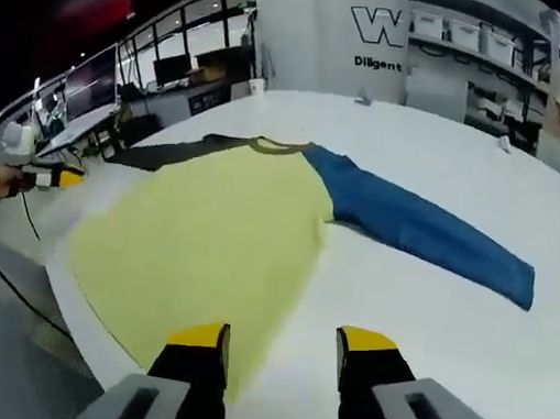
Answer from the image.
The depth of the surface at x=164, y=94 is 205.6 cm.
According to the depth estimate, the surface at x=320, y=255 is 23.5 cm from the camera.
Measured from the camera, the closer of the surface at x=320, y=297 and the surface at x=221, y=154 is the surface at x=320, y=297.
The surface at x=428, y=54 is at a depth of 165.3 cm.
